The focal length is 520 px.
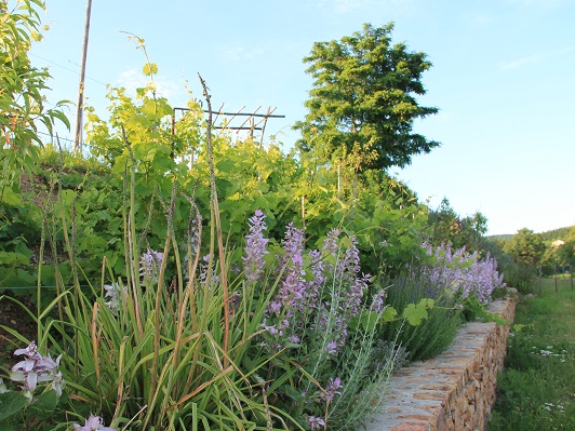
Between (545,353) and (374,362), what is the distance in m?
4.26

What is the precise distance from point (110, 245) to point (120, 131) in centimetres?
71

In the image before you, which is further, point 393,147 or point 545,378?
point 393,147

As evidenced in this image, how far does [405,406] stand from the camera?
247 cm

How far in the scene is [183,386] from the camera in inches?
66.4

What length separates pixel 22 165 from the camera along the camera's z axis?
2.25 m

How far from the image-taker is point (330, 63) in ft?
101

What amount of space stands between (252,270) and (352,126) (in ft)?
91.8

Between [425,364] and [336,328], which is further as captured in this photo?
[425,364]

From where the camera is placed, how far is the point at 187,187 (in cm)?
289

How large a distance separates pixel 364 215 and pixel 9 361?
3.10 meters

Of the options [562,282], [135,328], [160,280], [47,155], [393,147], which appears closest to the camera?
[160,280]

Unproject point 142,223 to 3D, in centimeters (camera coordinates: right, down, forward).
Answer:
(-77, 4, 274)

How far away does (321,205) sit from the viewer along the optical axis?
12.3ft

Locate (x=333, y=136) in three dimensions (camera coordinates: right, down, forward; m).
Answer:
(2.38, -4.10, 27.28)

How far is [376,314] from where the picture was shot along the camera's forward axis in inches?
101

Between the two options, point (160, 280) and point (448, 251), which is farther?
point (448, 251)

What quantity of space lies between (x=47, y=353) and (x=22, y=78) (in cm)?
113

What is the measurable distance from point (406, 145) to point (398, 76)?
390cm

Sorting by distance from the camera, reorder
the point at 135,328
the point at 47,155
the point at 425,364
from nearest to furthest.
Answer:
the point at 135,328 → the point at 425,364 → the point at 47,155

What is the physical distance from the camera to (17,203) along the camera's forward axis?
248cm

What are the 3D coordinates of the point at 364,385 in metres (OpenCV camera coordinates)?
(0.35, 0.76, 2.36)

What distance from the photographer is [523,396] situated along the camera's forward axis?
15.7ft
